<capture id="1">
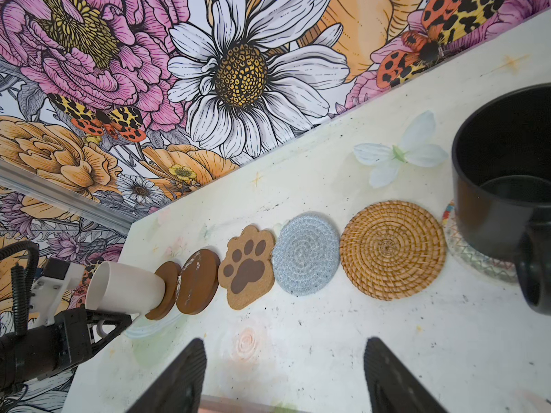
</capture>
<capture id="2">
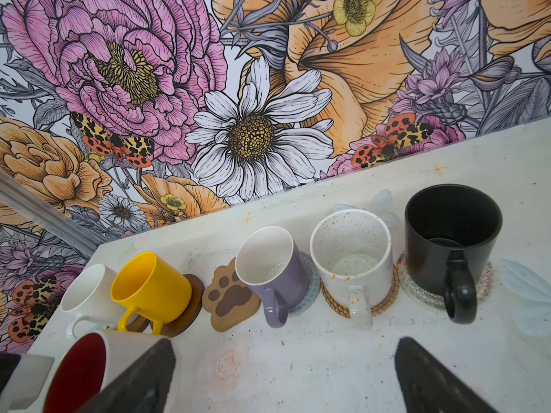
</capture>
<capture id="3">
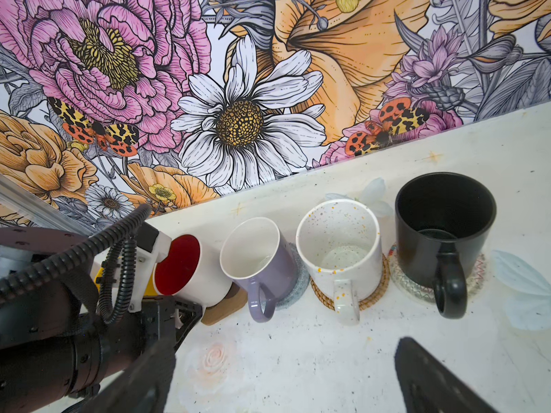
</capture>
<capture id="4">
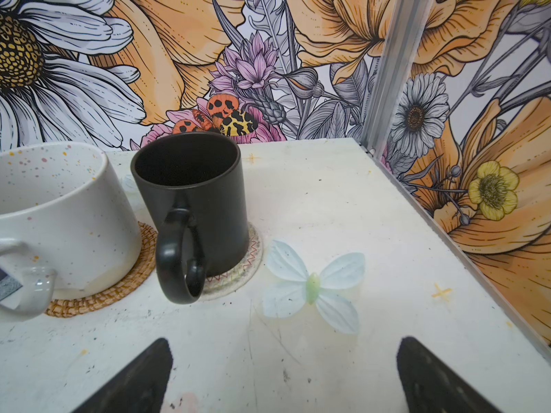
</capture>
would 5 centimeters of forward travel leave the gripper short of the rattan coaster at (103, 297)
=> Yes.
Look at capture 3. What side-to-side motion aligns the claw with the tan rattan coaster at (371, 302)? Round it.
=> 11 centimeters right.
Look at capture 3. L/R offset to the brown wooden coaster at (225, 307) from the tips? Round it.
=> 9 centimeters left.
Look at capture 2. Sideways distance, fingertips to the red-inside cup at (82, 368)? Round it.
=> 19 centimeters left.
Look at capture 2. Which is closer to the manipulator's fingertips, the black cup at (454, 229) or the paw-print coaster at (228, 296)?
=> The black cup.
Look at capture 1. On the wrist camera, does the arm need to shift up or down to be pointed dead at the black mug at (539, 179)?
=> Up.
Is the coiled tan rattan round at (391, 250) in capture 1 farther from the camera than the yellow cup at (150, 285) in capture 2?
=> No.
